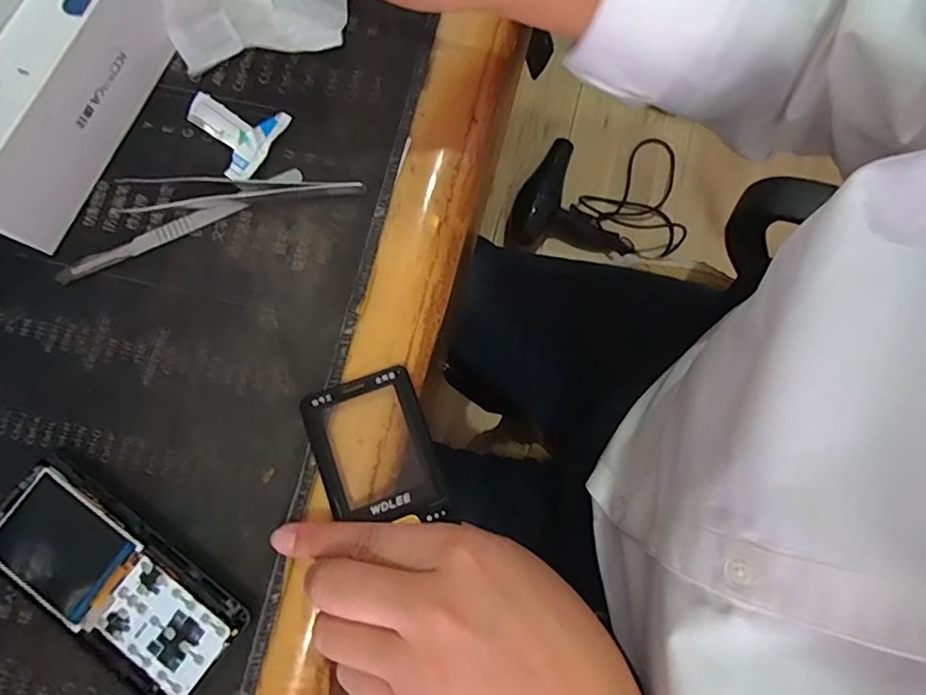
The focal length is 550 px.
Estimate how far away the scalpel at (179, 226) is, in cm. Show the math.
Edges: (55, 279), (303, 174)
True span ≈ 14.1 cm
Span in pixels = √((303 − 55)² + (279 − 174)²) = 269 px
Depth = focal length × true span ÷ span in pixels = 550 × 14.1 ÷ 269 = 28.8 cm
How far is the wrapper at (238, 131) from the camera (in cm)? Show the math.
Edges: (189, 106), (286, 129)
True span ≈ 5.4 cm
Span in pixels = √((286 − 189)² + (129 − 106)²) = 100 px
Depth = focal length × true span ÷ span in pixels = 550 × 5.4 ÷ 100 = 29.7 cm
